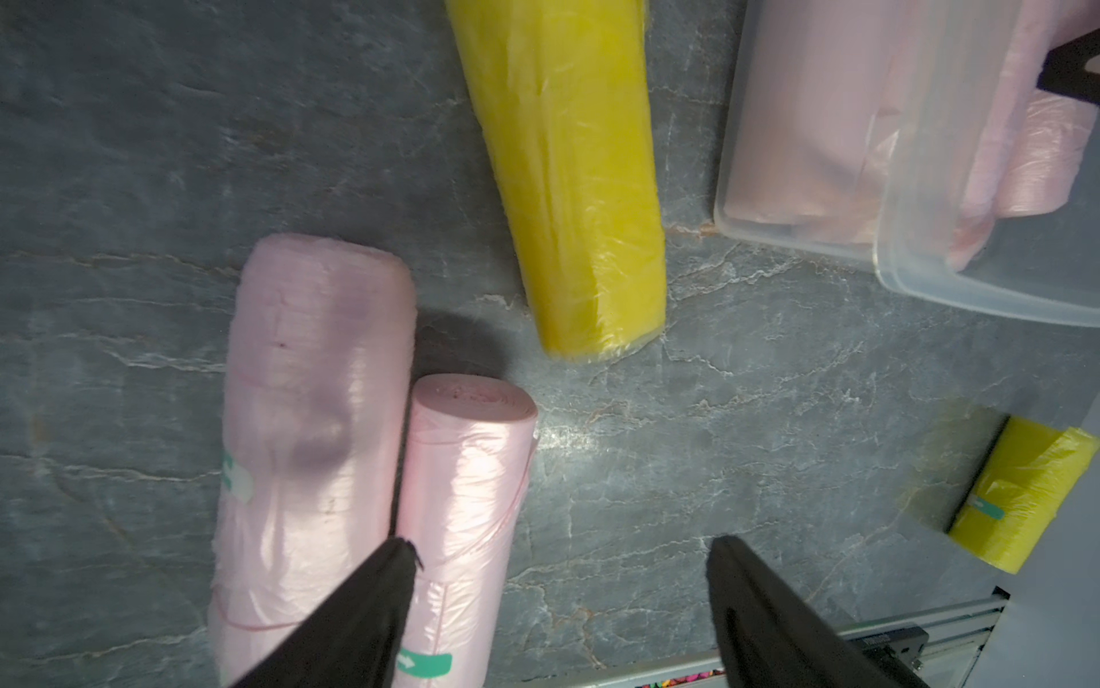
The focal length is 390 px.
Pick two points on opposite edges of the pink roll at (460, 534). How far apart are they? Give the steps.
Physical span ~ 4.3 cm
Edge pixels: (397, 527), (512, 541)
Span in the image = sqrt((512 - 397)**2 + (541 - 527)**2) = 116 px
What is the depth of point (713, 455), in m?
0.23
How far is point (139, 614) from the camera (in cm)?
14.5
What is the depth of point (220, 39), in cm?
11.3
